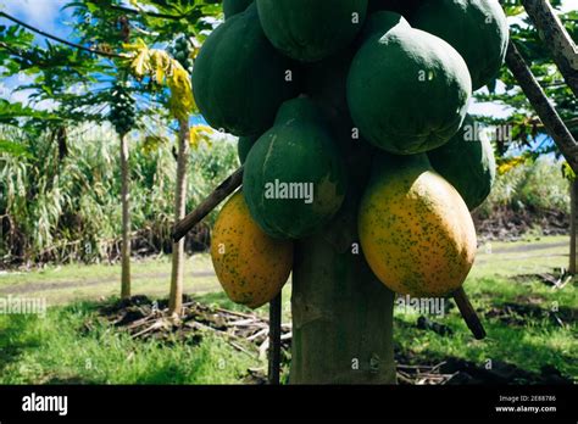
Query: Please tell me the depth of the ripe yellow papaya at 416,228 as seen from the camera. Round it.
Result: About 95 centimeters.
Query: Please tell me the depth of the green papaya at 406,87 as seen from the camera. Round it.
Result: About 94 centimeters.
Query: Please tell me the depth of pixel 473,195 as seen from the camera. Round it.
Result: About 103 centimeters.
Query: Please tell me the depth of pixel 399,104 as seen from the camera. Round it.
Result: About 94 centimeters.
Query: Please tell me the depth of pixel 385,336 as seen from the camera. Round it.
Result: About 97 centimeters.
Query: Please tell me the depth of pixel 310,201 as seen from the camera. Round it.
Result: About 94 centimeters.
